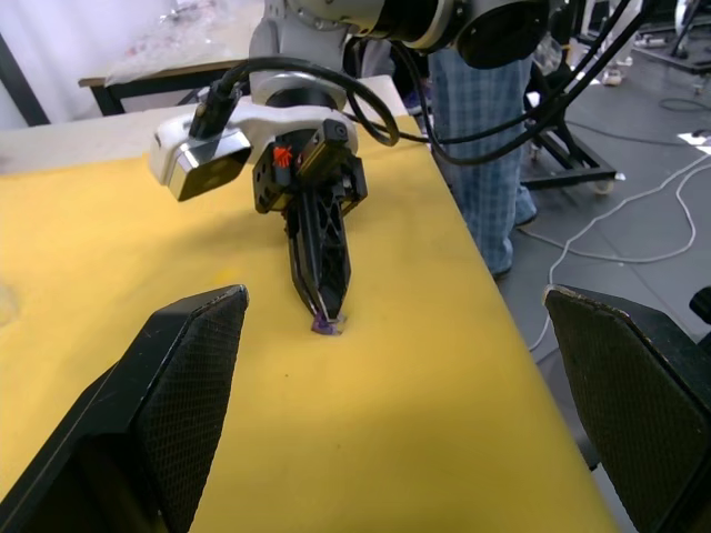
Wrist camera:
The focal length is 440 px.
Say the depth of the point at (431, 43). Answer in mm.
286 millimeters.
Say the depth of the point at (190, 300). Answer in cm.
8.5 centimeters.
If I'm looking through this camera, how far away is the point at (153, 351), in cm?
6.7 centimeters.
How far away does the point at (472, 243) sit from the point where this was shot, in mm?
294 millimeters.
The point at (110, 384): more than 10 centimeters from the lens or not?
Nope.
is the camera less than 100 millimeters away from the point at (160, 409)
Yep.
